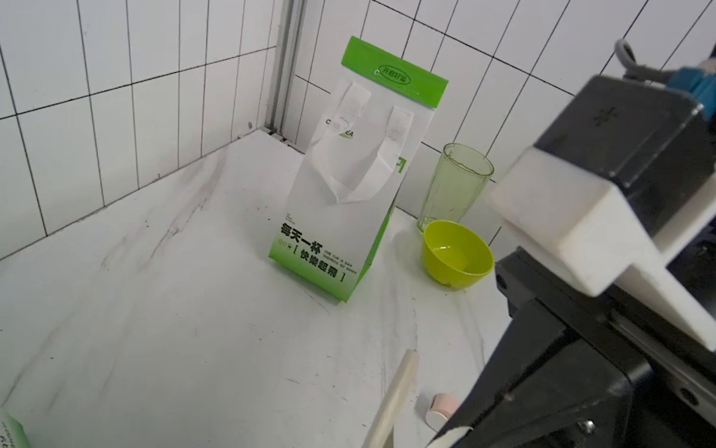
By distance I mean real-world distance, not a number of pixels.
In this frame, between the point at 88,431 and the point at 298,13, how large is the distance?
65.9 centimetres

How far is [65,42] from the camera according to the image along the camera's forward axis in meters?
0.40

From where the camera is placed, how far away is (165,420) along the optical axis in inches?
13.68

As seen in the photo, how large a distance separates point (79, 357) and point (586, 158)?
0.43 meters

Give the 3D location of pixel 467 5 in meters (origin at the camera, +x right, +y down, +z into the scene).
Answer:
(0.160, -0.302, 0.619)

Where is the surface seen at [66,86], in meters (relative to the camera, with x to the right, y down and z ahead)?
(-0.311, -0.136, 0.418)

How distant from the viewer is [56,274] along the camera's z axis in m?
0.41

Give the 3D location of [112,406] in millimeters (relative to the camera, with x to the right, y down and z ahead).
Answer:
(-219, 152, 342)

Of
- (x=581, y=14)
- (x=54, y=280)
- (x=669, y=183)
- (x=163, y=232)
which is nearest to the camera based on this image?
(x=669, y=183)

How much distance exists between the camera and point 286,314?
0.48 meters

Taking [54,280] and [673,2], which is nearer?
[54,280]

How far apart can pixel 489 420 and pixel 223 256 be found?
16.64 inches

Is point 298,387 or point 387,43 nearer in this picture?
point 298,387

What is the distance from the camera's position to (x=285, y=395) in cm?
40.3

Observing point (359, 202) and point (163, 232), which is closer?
point (359, 202)

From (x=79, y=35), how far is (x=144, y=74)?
0.10 m

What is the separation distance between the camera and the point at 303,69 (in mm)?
773

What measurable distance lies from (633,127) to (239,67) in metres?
0.66

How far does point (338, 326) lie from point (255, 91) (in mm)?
464

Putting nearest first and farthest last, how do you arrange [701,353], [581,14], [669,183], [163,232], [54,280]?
1. [669,183]
2. [701,353]
3. [54,280]
4. [163,232]
5. [581,14]

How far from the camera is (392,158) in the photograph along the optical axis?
45.9 cm

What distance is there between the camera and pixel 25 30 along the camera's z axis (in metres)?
0.36

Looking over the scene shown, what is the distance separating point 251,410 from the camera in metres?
0.38
